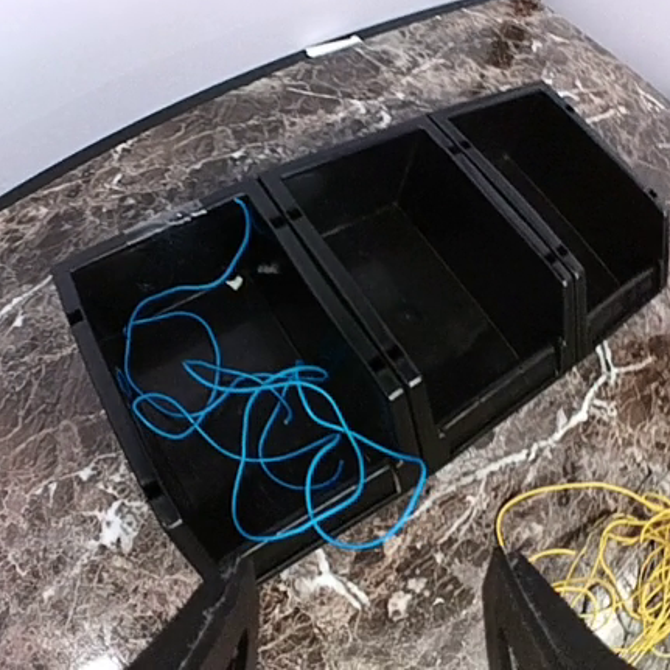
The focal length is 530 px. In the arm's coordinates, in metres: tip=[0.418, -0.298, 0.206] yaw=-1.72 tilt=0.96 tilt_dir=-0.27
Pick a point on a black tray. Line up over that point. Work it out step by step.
Black tray: at (86, 321)
Going straight down, the gripper lands at: (310, 583)
Error right in the picture ~ -0.112 m
Error up in the picture ~ 0.107 m
Picture right, in the arm's axes = (cos(yaw), sin(yaw)) = (cos(-1.72), sin(-1.72)) = (-0.149, -0.989)
Picture up, in the arm's axes = (-sin(yaw), cos(yaw)) = (0.989, -0.149)
Move = error right * picture right + error up * picture up = -0.112 * (-0.149, -0.989) + 0.107 * (0.989, -0.149) = (0.123, 0.095) m
Goal = tip + move = (0.418, -0.298) + (0.123, 0.095) = (0.541, -0.203) m
Distance to move = sqrt(0.123**2 + 0.095**2) = 0.155 m
Already lined up (within 0.02 m)? 0.155 >= 0.02, so no
